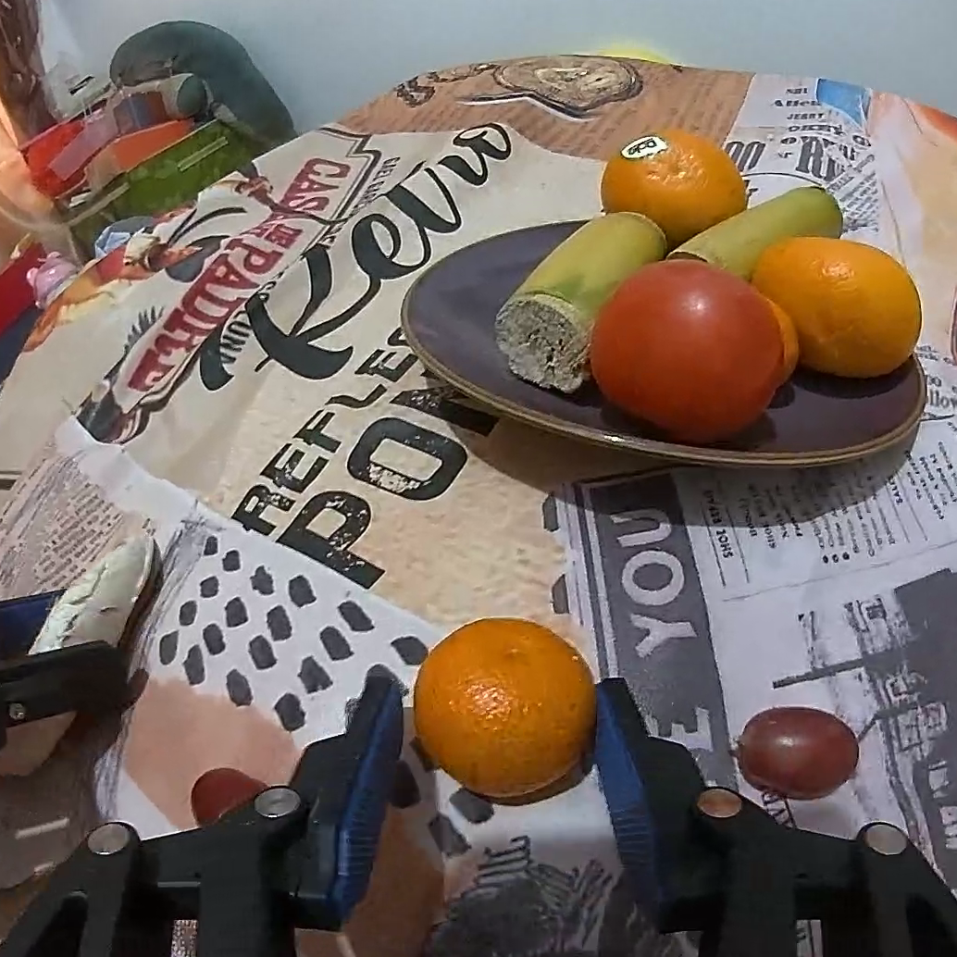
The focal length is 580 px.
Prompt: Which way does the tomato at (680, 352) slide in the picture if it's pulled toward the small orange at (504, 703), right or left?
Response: left

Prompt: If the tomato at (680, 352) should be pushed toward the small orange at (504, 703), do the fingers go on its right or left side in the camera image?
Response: right

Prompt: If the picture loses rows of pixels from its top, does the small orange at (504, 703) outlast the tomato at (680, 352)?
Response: yes

